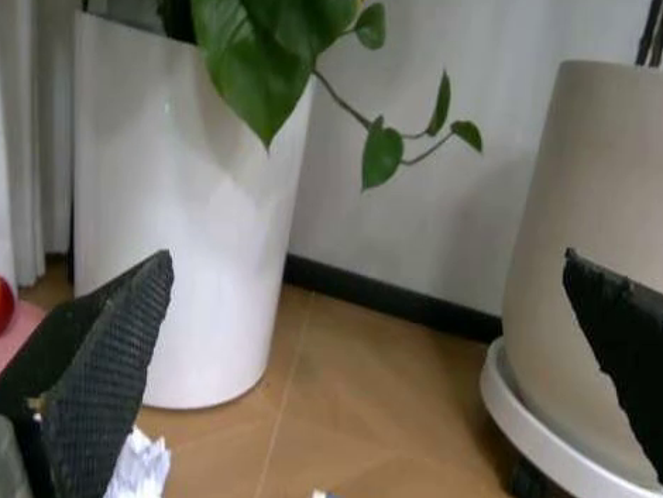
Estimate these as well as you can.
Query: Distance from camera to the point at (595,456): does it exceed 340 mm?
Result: Yep.
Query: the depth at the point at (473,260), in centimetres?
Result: ~112.5 cm.
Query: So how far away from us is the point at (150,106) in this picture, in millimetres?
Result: ~578 mm.
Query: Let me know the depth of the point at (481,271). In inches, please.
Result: ~44.4 in.
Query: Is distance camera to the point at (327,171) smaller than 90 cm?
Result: Nope.
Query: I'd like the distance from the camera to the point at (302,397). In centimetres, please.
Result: ~80.1 cm.
